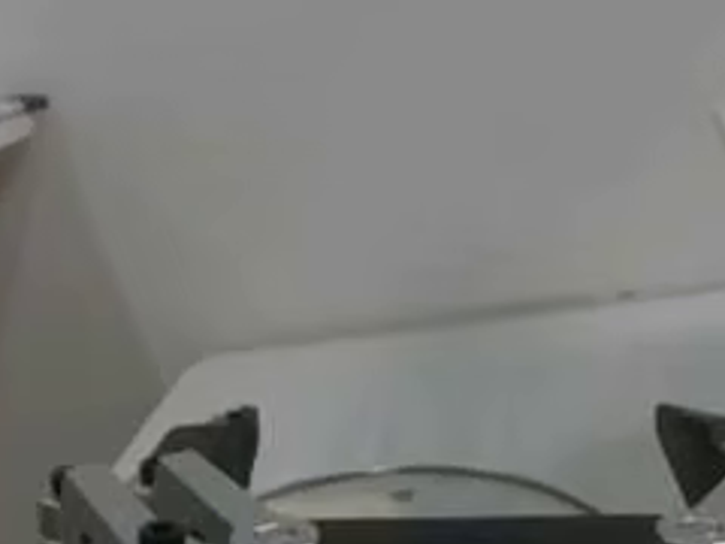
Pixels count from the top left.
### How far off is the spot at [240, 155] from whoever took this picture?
74.7 centimeters

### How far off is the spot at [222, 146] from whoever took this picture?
74.6 centimeters

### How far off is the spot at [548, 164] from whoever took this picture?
71.5 centimeters

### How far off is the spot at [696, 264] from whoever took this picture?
72.4 centimeters

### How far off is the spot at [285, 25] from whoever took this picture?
71.0 centimeters

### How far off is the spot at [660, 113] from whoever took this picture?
69.1 centimeters

